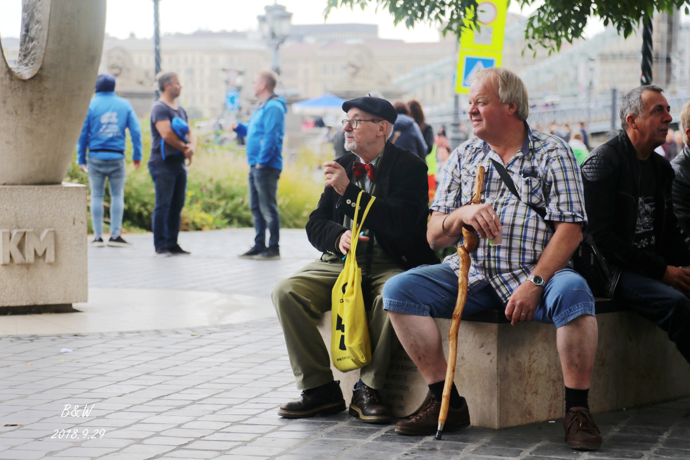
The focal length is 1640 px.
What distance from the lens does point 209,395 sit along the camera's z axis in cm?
837

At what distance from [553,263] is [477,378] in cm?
67

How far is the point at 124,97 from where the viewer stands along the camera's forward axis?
4975 cm

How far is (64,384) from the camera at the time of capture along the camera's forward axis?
8701 millimetres

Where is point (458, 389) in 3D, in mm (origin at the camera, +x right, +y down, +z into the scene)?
(509, 716, 7395)

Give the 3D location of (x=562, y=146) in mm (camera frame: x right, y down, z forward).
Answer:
(954, -368, 7211)

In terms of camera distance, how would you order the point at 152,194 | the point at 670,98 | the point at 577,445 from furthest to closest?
the point at 670,98 → the point at 152,194 → the point at 577,445

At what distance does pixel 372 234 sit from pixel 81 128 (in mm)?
5273

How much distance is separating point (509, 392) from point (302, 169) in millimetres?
23629

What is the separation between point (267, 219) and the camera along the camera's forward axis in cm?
1874

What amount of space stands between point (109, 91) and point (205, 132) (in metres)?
13.1

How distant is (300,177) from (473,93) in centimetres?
2209

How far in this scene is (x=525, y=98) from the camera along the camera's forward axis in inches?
289

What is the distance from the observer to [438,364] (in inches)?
280

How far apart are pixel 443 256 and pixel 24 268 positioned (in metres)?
3.25

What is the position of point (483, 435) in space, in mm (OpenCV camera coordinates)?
(595, 880, 7030)

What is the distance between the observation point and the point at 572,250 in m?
7.03

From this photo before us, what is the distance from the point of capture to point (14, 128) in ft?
39.3

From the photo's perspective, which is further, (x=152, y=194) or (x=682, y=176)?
(x=152, y=194)

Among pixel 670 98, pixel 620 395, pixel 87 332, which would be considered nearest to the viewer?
pixel 620 395

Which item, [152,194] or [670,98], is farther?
[670,98]

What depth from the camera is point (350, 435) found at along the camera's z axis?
7.11 meters
